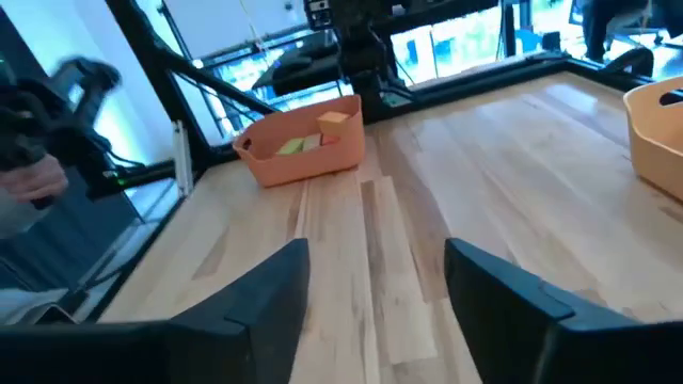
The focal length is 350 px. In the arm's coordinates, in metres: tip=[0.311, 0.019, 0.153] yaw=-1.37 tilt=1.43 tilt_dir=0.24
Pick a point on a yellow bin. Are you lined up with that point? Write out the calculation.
Yellow bin: pixel (656, 127)
Spot straight below the gripper: below the picture
Error right in the picture ≈ 0.275 m
Error up in the picture ≈ 0.248 m
Picture right, in the arm's axes = (cos(yaw), sin(yaw)) = (cos(-1.37), sin(-1.37)) = (0.199, -0.980)
Picture up, in the arm's axes = (-sin(yaw), cos(yaw)) = (0.980, 0.199)
Move = error right * picture right + error up * picture up = 0.275 * (0.199, -0.980) + 0.248 * (0.980, 0.199) = (0.298, -0.220) m
New position = tip + move = (0.311, 0.019) + (0.298, -0.220) = (0.609, -0.201) m
Length of the move = sqrt(0.298^2 + (-0.220)^2) = 0.370 m
Lined up (within 0.02 m)? 0.370 >= 0.02, so no
